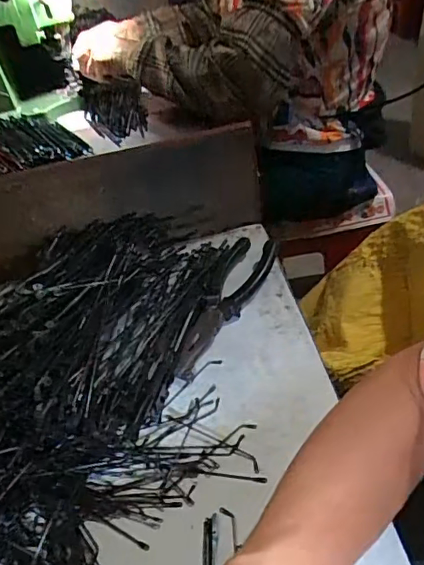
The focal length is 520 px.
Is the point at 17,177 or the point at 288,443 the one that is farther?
the point at 17,177

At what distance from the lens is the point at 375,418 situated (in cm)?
29.8

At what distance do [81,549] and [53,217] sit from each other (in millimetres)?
336

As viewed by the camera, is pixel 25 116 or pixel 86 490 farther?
pixel 25 116

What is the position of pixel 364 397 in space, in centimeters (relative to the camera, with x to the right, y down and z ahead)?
(9.3, 7.0, 31.1)

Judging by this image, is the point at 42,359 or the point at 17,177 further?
the point at 17,177

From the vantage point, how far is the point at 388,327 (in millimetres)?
765

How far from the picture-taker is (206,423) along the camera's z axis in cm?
41.0

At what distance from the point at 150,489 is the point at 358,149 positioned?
790 mm

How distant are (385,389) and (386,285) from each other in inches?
18.86

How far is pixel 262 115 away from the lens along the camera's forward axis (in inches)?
35.04

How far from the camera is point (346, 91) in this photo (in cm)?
89.8

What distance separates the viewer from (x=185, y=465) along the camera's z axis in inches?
15.13

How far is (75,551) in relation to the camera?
1.135ft

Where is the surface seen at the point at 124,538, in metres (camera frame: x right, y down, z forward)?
(-0.059, 0.174, 0.351)

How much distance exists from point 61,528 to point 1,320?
0.177 m

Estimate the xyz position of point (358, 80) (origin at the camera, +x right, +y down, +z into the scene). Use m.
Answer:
(0.251, -0.345, 0.893)

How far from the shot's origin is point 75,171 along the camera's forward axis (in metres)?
0.551

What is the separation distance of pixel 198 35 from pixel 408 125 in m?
0.950

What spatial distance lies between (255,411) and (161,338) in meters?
0.118

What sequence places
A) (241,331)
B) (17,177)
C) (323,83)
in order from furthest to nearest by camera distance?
(323,83) > (17,177) > (241,331)

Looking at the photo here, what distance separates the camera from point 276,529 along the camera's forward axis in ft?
0.859

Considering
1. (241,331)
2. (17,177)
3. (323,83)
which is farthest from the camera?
(323,83)
